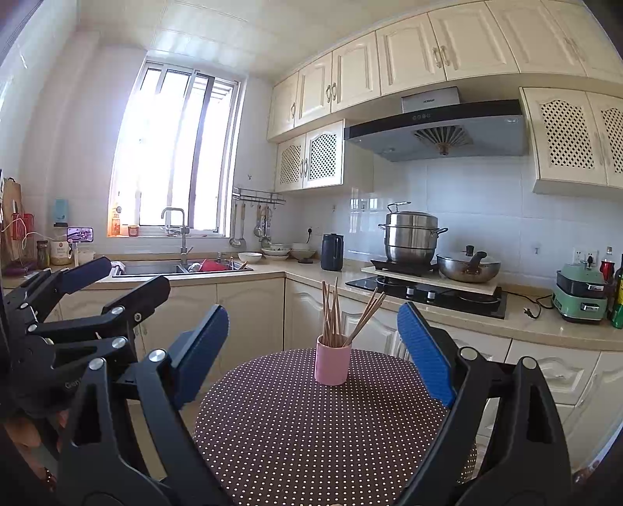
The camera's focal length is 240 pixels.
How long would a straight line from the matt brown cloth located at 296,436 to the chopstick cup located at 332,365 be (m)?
0.19

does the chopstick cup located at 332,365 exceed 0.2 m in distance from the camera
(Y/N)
Y.

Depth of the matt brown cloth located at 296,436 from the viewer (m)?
0.31

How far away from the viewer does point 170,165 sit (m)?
1.46

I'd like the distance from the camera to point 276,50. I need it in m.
1.34

